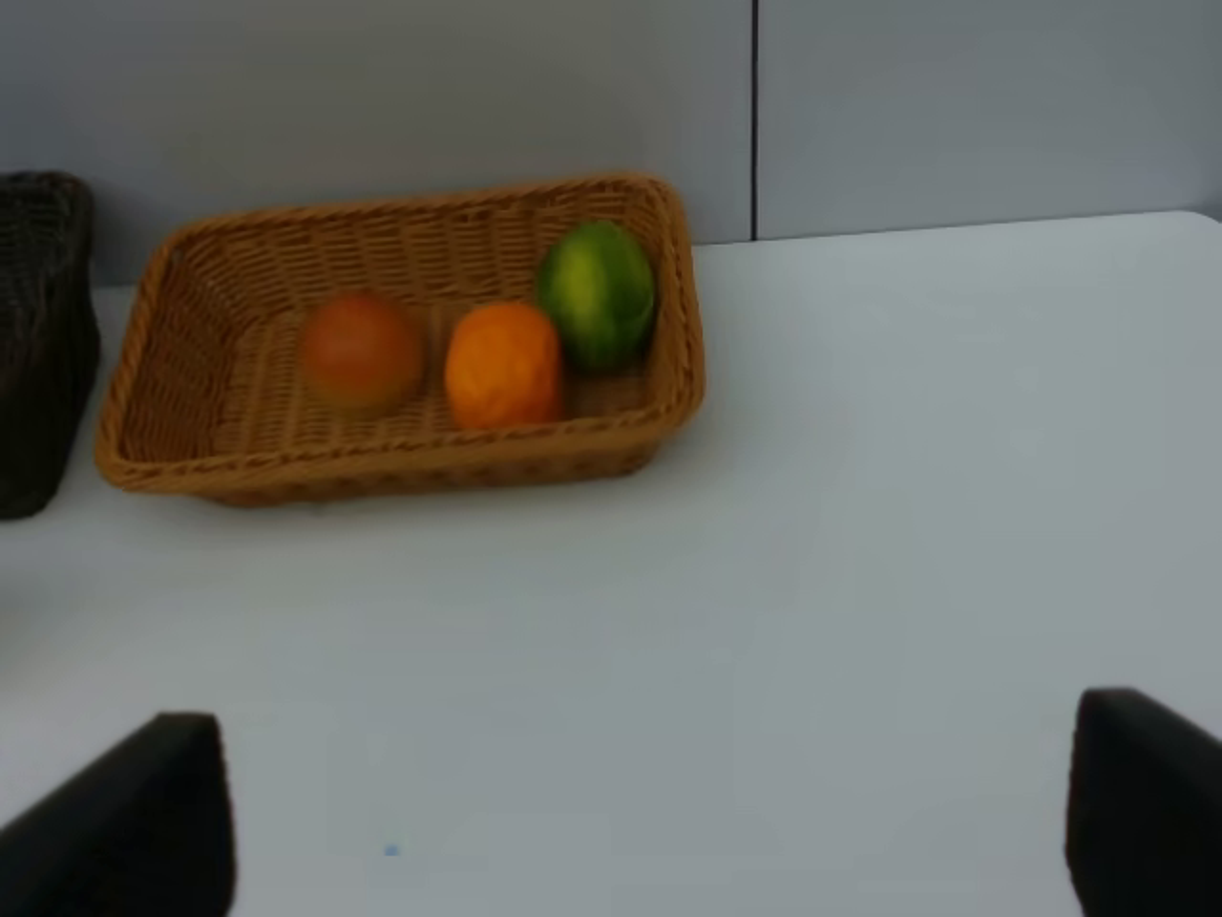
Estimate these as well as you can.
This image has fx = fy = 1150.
The distance between the camera and the tan basket comes out to 52.8 cm.
The actual length of the tan basket is close to 29.6 cm.
